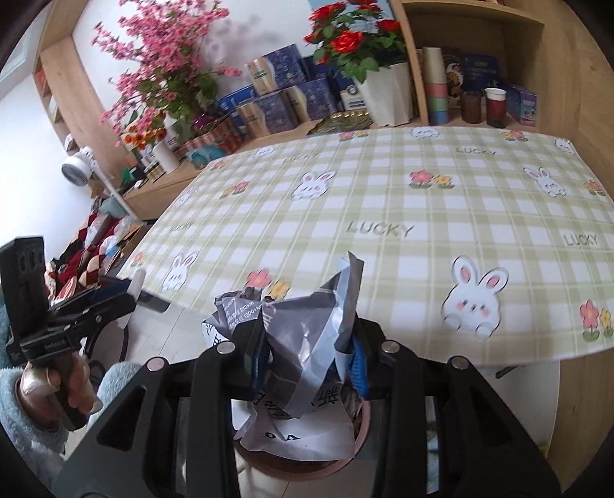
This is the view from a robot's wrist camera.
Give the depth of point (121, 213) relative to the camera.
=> 144.9 centimeters.
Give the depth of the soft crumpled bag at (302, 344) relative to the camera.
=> 8.6 centimeters.
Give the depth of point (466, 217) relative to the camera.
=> 27.6 centimeters.
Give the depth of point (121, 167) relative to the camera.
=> 145.5 centimeters.
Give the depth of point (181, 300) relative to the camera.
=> 34.9 centimeters.
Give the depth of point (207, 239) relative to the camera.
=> 44.3 centimeters.
